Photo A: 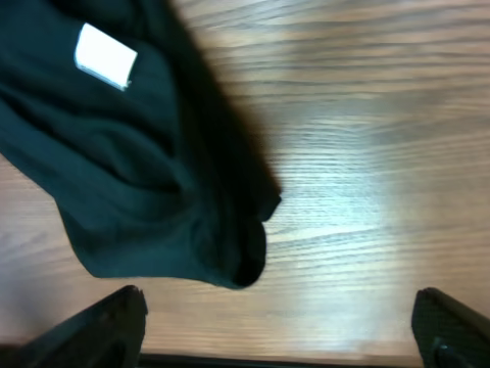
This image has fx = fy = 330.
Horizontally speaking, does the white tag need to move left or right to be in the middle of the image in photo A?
Right

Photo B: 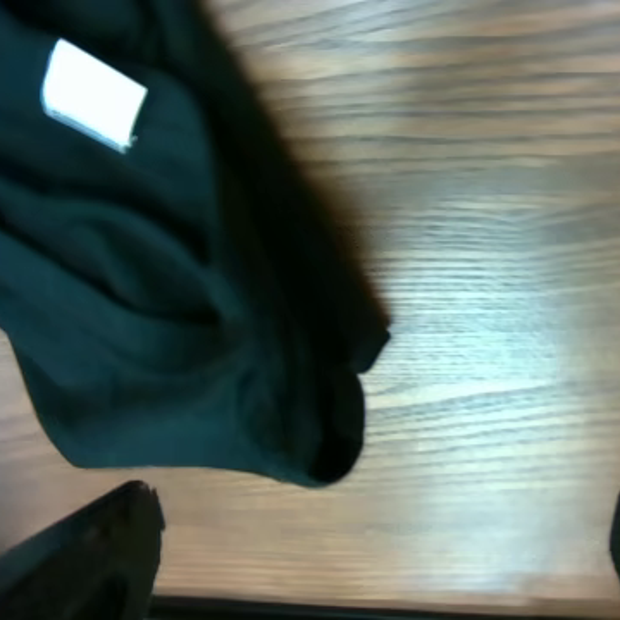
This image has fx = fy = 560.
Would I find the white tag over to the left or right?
Left

